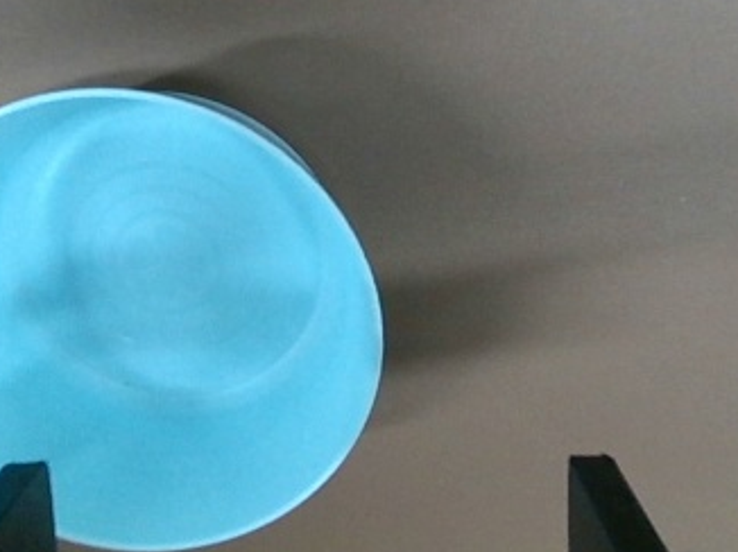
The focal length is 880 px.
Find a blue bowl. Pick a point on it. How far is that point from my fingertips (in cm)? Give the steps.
Where the fingertips would meet: pixel (312, 478), depth ≈ 16.4 cm
Blue bowl: pixel (121, 290), depth ≈ 25.6 cm
Forward = object depth − fingertip depth = 25.6 − 16.4 = 9.2 cm
Right of the fingertips ≈ -6.2 cm
Down from the fingertips ≈ -2.1 cm
Total distance = √(forward² + right² + down²) = √(9.2² + (-6.2)² + (-2.1)²) = 11.3 cm
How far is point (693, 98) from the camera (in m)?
0.237
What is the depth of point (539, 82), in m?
0.237
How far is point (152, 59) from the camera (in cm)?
23.8
